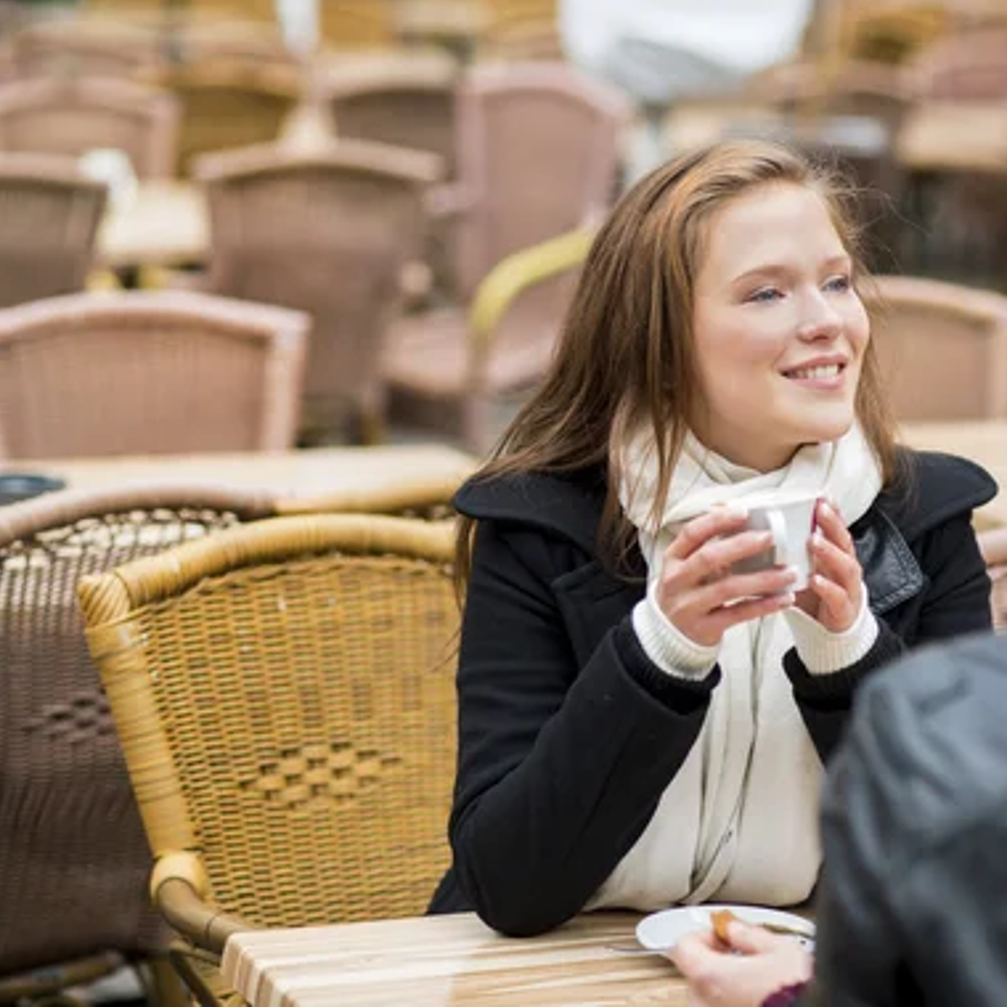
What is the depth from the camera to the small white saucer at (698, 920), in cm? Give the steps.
Opposite edges: (635, 938), (813, 924)
Actual size parallel to the image plane ≈ 13.9 cm
Size in the image = √((813 − 635)² + (938 − 924)²) = 179 px
Focal length ≈ 2660 px
Distance = focal length × actual size ÷ size in the image = 2660 × 13.9 ÷ 179 = 206.6 cm
